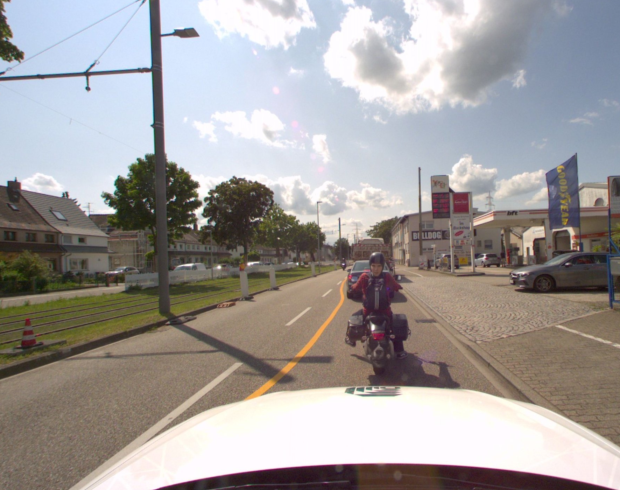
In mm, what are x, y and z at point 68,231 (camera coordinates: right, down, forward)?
(-26393, -1423, 43543)

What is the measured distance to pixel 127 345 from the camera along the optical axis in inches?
300

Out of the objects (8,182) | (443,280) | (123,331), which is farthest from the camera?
(8,182)

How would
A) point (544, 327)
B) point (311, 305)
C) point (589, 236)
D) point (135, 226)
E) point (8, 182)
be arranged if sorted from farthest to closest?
point (8, 182)
point (589, 236)
point (135, 226)
point (311, 305)
point (544, 327)

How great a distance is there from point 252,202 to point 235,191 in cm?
278

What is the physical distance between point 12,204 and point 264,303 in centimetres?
3977

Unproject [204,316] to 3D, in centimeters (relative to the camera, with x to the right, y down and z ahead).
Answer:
(-310, 218, 1101)

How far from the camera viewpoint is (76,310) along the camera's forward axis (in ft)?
46.6

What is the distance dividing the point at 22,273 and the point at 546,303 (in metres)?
32.1

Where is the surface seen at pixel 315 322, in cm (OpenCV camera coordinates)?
(18, 187, 828)

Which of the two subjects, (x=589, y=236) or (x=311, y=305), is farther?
(x=589, y=236)

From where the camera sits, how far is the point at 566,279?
34.6ft

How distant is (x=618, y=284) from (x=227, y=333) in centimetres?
912

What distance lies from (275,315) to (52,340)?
15.6 ft

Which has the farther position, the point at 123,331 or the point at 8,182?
the point at 8,182

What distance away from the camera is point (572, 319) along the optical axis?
6.24m

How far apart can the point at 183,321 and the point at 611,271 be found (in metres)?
11.1

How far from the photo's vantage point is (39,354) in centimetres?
683

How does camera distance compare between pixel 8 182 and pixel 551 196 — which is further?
pixel 8 182

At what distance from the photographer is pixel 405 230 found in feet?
178

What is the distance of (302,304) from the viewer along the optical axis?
12.0 m

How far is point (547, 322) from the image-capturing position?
6.34 m

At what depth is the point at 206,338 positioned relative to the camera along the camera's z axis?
7.49 meters
